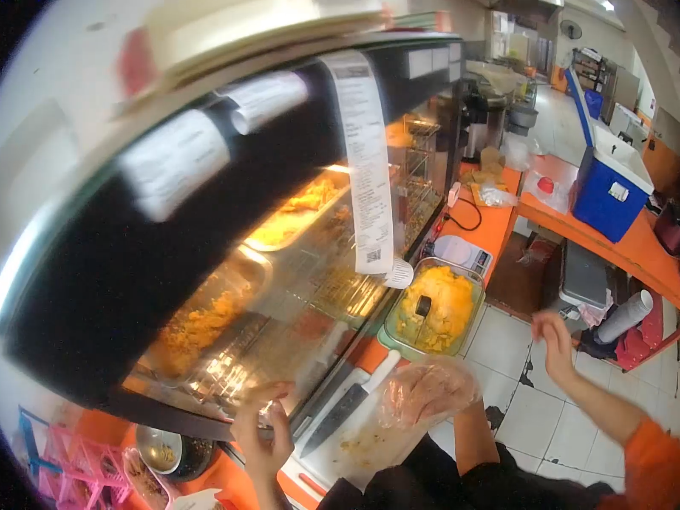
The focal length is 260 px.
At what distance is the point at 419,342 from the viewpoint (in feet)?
2.09

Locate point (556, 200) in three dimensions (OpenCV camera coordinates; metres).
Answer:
(1.045, -0.273, 0.922)

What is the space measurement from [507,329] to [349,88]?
167.2cm

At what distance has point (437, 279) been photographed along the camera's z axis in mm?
702

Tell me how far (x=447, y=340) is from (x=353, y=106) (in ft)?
1.99

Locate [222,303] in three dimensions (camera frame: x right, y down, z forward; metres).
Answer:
(-0.170, 0.069, 0.346)

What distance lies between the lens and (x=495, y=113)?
91.9cm

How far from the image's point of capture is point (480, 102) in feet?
2.79

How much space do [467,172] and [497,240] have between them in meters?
0.40

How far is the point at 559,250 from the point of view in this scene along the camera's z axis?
48.30 inches

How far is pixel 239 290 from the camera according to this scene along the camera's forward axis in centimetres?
35.8

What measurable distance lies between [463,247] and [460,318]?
0.26 m

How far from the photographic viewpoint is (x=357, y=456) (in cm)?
46.7

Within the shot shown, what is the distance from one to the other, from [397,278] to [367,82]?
292mm

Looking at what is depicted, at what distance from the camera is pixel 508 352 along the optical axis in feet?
4.21

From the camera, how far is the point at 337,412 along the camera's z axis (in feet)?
1.83

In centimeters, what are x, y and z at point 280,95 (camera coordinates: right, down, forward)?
(-4.4, -11.0, 15.3)
